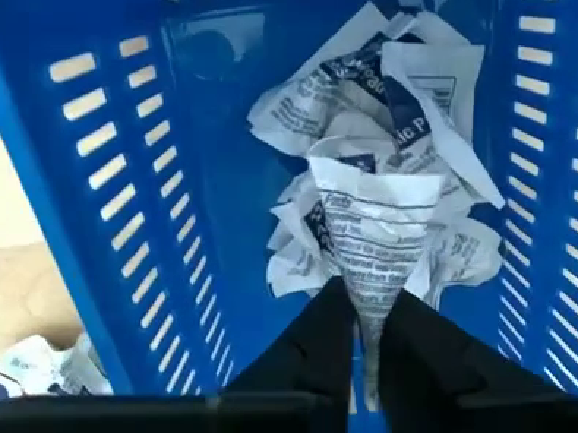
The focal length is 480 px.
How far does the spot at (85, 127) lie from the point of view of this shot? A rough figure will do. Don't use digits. nine centimetres
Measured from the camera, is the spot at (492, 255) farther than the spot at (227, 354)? no
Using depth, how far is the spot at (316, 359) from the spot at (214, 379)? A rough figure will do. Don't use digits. nine centimetres
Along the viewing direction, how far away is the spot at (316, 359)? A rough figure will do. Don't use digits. seven centimetres
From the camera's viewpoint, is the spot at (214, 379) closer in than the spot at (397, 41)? no
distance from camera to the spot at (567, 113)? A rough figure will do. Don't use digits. ten centimetres
